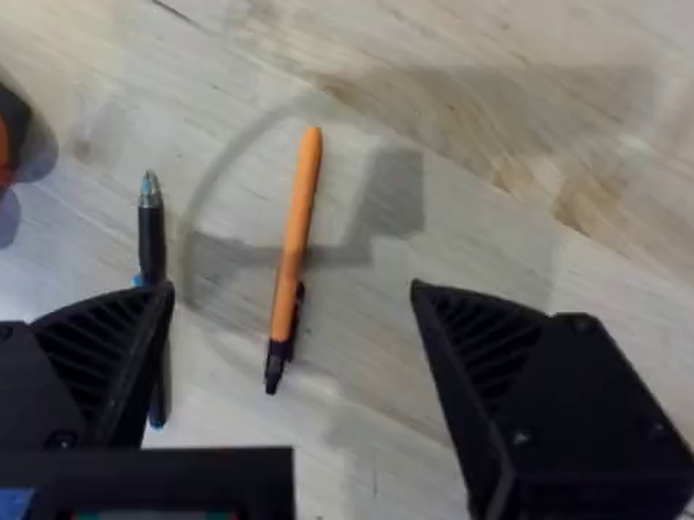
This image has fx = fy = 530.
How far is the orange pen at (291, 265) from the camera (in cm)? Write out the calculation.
Physical span ≈ 14.3 cm
Edge pixels: (275, 391), (310, 128)
Span in pixels = √((310 - 275)² + (391 - 128)²) = 265 px
Distance from the camera = focal length × physical span / span in pixels = 530 × 14.3 / 265 = 28.6 cm
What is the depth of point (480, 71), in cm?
25.2
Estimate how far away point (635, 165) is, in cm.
25.5
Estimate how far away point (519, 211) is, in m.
0.27
